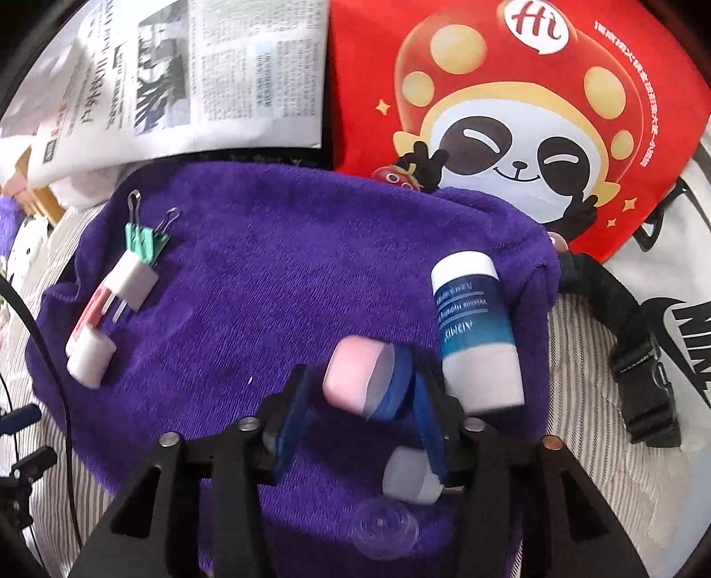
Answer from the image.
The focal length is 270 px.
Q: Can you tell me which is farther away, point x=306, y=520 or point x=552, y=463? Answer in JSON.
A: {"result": "point x=306, y=520"}
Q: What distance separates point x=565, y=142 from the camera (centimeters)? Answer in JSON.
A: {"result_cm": 9.6}
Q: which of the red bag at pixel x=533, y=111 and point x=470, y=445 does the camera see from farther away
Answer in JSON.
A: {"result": "red bag at pixel x=533, y=111"}
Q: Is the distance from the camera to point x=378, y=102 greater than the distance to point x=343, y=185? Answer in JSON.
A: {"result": false}
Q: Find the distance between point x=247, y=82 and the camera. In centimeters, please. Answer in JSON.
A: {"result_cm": 10.9}
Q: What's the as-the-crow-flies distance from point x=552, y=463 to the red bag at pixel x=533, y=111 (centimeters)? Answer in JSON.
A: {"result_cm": 15.0}
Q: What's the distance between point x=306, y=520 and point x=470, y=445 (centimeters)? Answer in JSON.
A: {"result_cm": 8.5}
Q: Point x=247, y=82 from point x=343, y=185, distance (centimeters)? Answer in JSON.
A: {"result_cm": 9.1}
